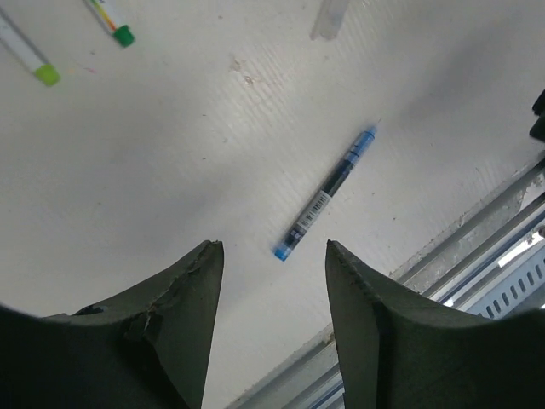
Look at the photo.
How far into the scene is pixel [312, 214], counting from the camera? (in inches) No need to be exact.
Roughly 10 in.
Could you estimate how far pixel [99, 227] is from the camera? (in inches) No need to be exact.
Roughly 8 in.
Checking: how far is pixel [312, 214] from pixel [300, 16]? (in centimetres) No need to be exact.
Roughly 13 cm.
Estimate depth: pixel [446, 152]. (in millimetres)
Roughly 263 mm.
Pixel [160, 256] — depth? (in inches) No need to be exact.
Roughly 9 in.
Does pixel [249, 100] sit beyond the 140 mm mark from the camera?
Yes.
